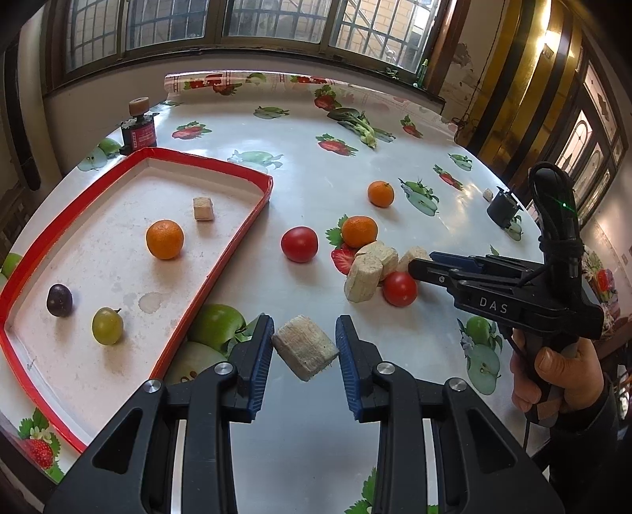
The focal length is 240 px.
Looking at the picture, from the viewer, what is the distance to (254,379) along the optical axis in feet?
0.244

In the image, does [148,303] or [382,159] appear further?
[382,159]

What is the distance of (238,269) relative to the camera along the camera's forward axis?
0.205 meters

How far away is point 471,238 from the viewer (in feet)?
1.039

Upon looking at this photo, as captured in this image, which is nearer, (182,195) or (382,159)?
(182,195)

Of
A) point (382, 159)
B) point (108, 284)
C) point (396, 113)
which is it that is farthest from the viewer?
point (396, 113)

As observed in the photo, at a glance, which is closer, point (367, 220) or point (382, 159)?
point (367, 220)

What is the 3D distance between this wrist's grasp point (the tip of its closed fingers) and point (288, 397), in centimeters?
6.3

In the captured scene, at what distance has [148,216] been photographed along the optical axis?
21.9cm

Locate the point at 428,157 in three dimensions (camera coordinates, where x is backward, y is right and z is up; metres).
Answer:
(-0.500, 0.305, 0.250)

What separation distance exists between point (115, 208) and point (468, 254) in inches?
18.22

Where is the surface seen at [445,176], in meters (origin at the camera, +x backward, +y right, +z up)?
(-0.447, 0.310, 0.182)

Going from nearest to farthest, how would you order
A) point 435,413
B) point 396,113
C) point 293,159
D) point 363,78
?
1. point 435,413
2. point 293,159
3. point 396,113
4. point 363,78

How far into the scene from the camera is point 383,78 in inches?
39.95

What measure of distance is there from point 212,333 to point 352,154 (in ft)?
1.204

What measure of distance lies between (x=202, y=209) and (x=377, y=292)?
183 millimetres

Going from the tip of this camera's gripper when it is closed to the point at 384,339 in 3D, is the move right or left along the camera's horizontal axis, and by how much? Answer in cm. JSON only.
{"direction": "right", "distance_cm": 6.8}

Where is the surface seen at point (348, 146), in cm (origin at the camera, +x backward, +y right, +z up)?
(-41.4, 8.2, 21.0)

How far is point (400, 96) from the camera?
1.096 metres

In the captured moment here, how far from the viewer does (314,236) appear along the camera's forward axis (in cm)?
21.4

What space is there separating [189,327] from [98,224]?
17.3 centimetres

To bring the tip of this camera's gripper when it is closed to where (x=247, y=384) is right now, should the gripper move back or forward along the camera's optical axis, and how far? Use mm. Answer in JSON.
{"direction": "back", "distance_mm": 59}

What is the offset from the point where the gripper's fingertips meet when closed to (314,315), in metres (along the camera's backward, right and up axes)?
(-0.061, 0.009, -0.010)

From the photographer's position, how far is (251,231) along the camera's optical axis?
23.7 centimetres

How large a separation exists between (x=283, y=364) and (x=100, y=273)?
0.609 feet

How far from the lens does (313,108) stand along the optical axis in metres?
0.534

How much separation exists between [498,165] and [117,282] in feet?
5.450
